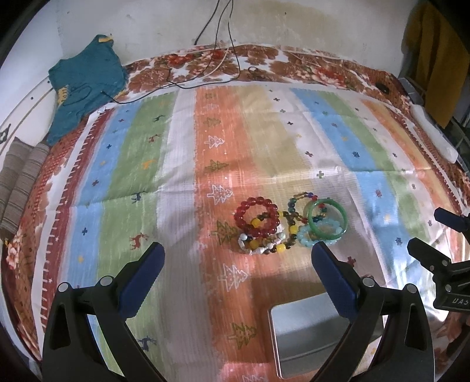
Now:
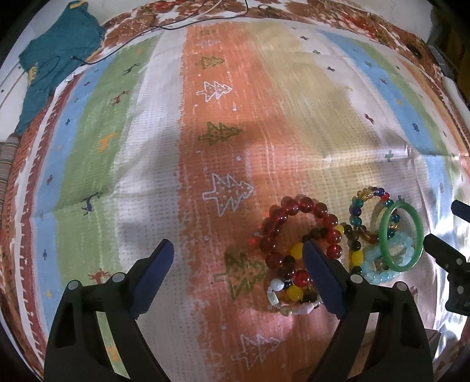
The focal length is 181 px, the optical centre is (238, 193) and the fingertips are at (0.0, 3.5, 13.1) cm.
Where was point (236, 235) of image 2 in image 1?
[223, 213]
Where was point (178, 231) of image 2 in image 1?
[193, 211]
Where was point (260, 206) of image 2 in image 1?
[236, 201]
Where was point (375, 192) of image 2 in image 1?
[305, 195]
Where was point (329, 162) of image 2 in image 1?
[275, 180]
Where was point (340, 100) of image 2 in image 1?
[289, 145]
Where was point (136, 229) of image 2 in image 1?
[170, 209]
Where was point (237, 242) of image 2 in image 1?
[223, 216]
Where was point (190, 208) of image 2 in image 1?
[200, 200]
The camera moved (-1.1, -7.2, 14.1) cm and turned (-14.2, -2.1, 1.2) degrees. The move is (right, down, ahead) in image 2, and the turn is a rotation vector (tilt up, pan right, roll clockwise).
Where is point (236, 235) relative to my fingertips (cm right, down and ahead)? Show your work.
In image 1: (223, 213)
Lens distortion: small
Corrected for the turn = (223, 213) rotated by (14.2, 2.1, -1.2) degrees = (230, 168)
Shift in y = 168 - 235 = -67 px
Pixels from centre = 168 - 193 = -25 px
Depth = (focal length · move down - pixels from centre · move ahead) / shift = (181 · (-7.2) - (-25) · 14.1) / (-67) = (-1303.2 - (-352.5)) / (-67) = -950.7 / (-67) = 14.2 cm
Right of the camera = (x - centre x) · depth / focal length = (236 - 238) · 14.2 / 181 = -0.2 cm
Down from the camera = (y - centre y) · depth / focal length = (235 - 193) · 14.2 / 181 = 3.3 cm
From the fingertips = (right, down, depth) - fingertips = (-0.2, 3.3, 14.2) - (0.0, 3.5, 13.1) = (-0.2, -0.2, 1.1) cm
Between the fingers? maybe
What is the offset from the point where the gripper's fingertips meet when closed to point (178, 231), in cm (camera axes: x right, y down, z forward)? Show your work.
In image 1: (193, 211)
Lens distortion: small
Corrected for the turn = (193, 211) rotated by (14.2, 2.1, -1.2) degrees = (200, 167)
Shift in y = 167 - 231 = -64 px
Pixels from centre = 167 - 193 = -26 px
Depth = (focal length · move down - pixels from centre · move ahead) / shift = (181 · (-7.2) - (-26) · 14.1) / (-64) = (-1303.2 - (-366.6)) / (-64) = -936.6 / (-64) = 14.6 cm
Right of the camera ≈ -5.1 cm
Down from the camera ≈ 3.3 cm
From the fingertips = (right, down, depth) - fingertips = (-5.1, 3.3, 14.6) - (0.0, 3.5, 13.1) = (-5.1, -0.2, 1.5) cm
Between the fingers? no
